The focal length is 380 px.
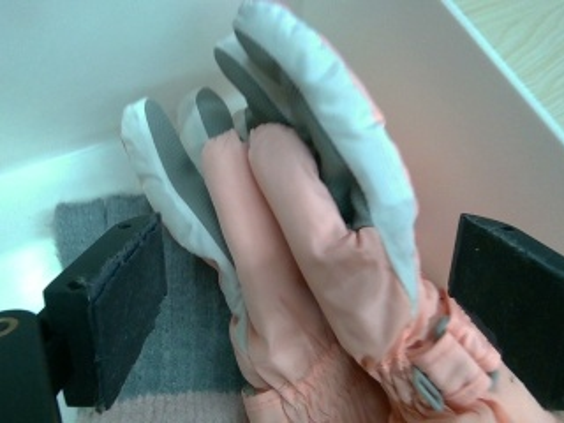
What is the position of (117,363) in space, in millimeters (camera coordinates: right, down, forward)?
(-32, 29, 72)

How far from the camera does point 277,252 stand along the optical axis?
15.3cm

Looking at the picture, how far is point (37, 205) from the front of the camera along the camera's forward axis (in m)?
0.207

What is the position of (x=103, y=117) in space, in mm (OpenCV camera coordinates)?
(-104, -55, 218)

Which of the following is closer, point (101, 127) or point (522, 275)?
point (522, 275)

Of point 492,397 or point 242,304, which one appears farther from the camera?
point 242,304

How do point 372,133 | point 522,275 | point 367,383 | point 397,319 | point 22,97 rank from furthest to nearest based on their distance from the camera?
point 22,97, point 367,383, point 397,319, point 372,133, point 522,275

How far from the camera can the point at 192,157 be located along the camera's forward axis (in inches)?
6.90

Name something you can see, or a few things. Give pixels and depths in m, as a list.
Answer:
- grey knitted cloth (192,325): 0.196 m

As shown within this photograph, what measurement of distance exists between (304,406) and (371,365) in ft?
0.118

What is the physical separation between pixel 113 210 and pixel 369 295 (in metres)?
0.144

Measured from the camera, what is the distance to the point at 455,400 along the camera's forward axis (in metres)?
0.138

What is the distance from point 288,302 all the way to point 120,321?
8.9 centimetres

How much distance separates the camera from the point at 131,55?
19.4cm

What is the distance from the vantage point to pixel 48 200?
0.209 meters

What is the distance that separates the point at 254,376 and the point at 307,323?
33 millimetres

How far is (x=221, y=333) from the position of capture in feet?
0.649

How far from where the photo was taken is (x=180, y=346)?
0.191m
